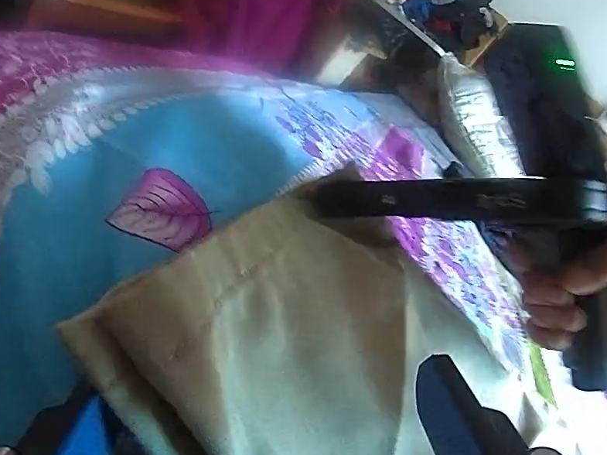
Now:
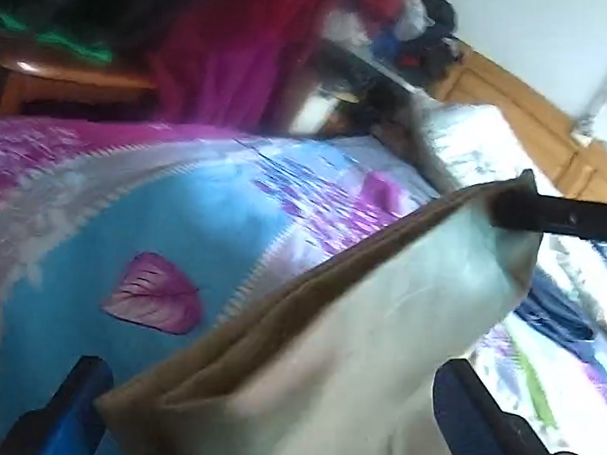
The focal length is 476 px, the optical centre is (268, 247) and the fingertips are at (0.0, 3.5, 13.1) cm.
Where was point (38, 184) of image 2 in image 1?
[53, 90]
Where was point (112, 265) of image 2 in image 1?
[122, 178]
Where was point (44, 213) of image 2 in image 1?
[56, 119]
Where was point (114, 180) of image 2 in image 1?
[134, 96]
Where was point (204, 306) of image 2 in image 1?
[215, 228]
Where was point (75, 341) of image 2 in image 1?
[75, 252]
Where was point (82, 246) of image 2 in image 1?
[92, 156]
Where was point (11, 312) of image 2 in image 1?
[11, 217]
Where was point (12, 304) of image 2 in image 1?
[12, 209]
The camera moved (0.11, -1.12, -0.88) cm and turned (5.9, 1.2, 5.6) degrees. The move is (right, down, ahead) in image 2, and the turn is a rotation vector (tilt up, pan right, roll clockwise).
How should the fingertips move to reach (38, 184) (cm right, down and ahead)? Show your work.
In image 1: (53, 90)
Lens distortion: too large to triangulate
Estimated depth ≈ 21.6 cm
Right of the camera ≈ -11.5 cm
Down from the camera ≈ -3.1 cm
Offset = (right, down, depth) − fingertips = (-11.5, -3.1, 21.6) − (0.0, 3.5, 13.1) = (-11.5, -6.6, 8.5) cm
Would closing now pinch that exact spot? no
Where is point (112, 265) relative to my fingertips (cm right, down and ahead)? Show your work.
In image 1: (122, 178)
Lens distortion: too large to triangulate
Estimated depth ≈ 19.7 cm
Right of the camera ≈ -6.7 cm
Down from the camera ≈ 0.8 cm
Offset = (right, down, depth) − fingertips = (-6.7, 0.8, 19.7) − (0.0, 3.5, 13.1) = (-6.7, -2.7, 6.6) cm
Would closing now pinch that exact spot? no
